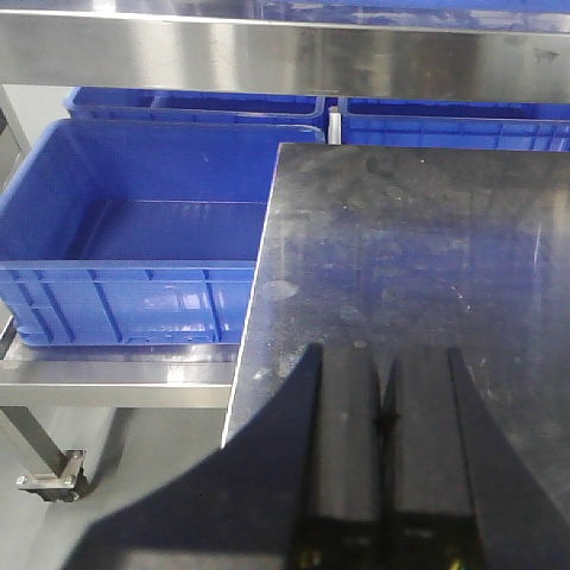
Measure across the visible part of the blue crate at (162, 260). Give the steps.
True size ≈ 34.3 cm
Edges: (162, 122), (162, 343)
Size in the image = 343 - 122 = 221 px
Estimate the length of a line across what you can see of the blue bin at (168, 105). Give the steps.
True size ≈ 40.9 cm
Edges: (65, 101), (324, 112)
Size in the image = √((324 - 65)² + (112 - 101)²) = 259 px
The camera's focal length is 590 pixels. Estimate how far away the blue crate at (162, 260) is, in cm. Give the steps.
Depth = focal length × true size / size in the image = 590 × 34.3 / 221 = 91.6 cm
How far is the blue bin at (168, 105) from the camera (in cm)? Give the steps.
Depth = focal length × true size / size in the image = 590 × 40.9 / 259 = 93.2 cm
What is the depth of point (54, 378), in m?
0.77
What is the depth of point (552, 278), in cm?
39.7
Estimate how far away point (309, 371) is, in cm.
10.6
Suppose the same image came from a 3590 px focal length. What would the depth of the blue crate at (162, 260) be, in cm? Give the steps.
Depth = focal length × true size / size in the image = 3590 × 34.3 / 221 = 557.2 cm
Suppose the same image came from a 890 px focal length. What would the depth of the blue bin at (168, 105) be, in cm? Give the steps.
Depth = focal length × true size / size in the image = 890 × 40.9 / 259 = 140.5 cm
